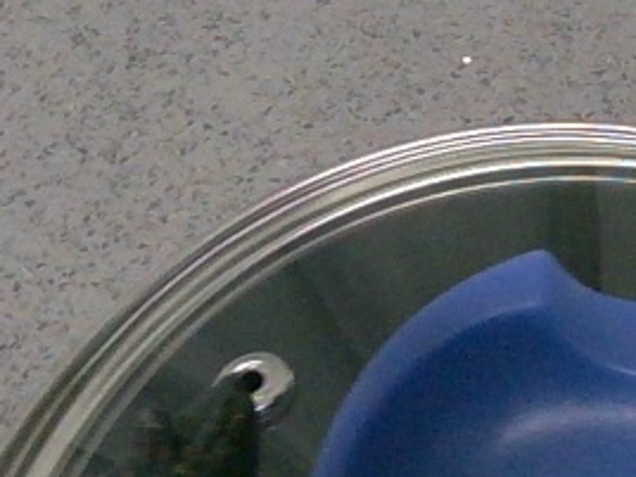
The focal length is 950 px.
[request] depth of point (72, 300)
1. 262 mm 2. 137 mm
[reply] 1. 262 mm
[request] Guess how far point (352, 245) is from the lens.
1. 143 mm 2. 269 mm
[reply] 1. 143 mm
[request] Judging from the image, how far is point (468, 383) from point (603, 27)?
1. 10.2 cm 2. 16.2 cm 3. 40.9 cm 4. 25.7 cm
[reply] 4. 25.7 cm
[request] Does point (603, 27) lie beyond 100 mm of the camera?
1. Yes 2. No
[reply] 1. Yes
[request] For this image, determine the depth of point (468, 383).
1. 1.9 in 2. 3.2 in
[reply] 2. 3.2 in
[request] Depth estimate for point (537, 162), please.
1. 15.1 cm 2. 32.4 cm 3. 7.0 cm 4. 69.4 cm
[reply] 1. 15.1 cm
